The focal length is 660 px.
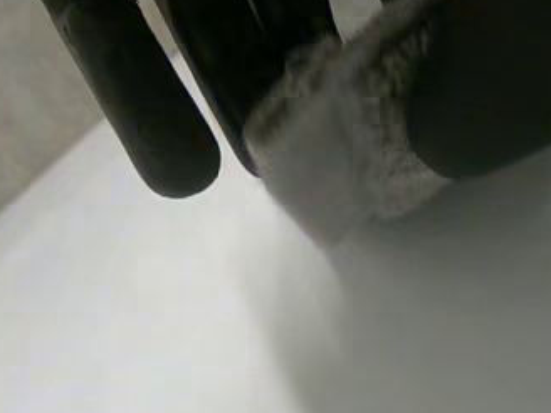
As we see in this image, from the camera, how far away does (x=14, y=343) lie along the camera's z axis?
16.19 inches

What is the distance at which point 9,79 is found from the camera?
0.635 meters

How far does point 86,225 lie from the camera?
475 mm

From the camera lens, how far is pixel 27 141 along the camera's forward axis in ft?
2.162

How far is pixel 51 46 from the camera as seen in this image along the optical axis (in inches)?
24.82

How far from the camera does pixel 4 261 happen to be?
54.6 cm

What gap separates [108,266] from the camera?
0.398m
